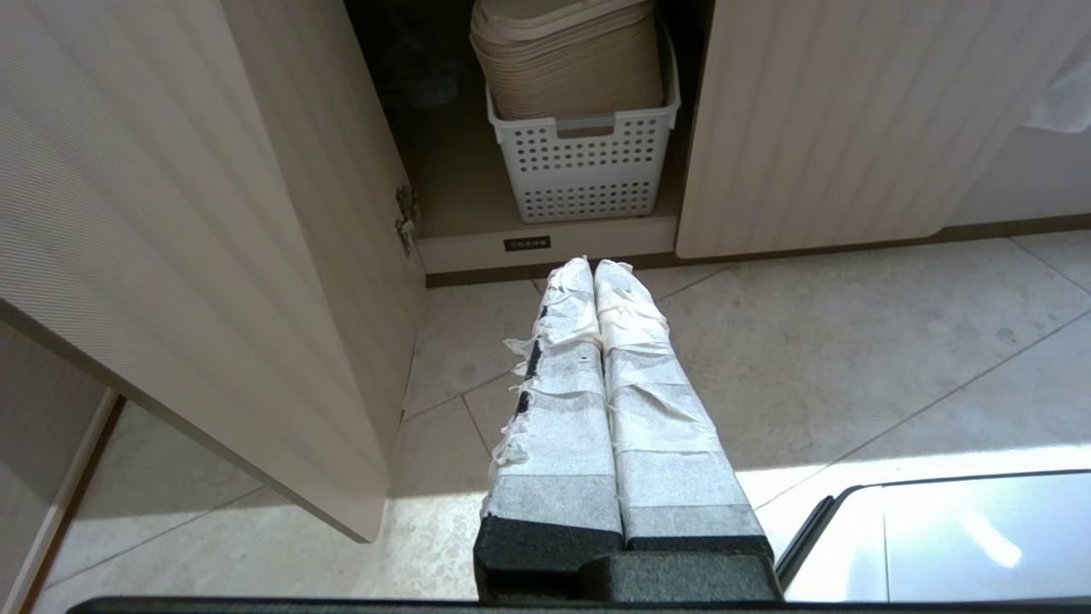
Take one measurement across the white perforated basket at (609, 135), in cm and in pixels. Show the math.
Actual span ~ 24.9 cm
Opposite edges: (507, 169), (675, 114)
Span in pixels = sqrt((675 - 507)**2 + (169 - 114)**2) = 177 px
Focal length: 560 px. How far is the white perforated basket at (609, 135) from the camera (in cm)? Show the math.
Distance from the camera = focal length * actual span / span in pixels = 560 * 24.9 / 177 = 78.8 cm
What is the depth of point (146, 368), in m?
0.351
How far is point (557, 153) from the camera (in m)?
0.794
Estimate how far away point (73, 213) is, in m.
0.313
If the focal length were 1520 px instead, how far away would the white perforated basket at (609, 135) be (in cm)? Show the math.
Distance from the camera = focal length * actual span / span in pixels = 1520 * 24.9 / 177 = 213.8 cm
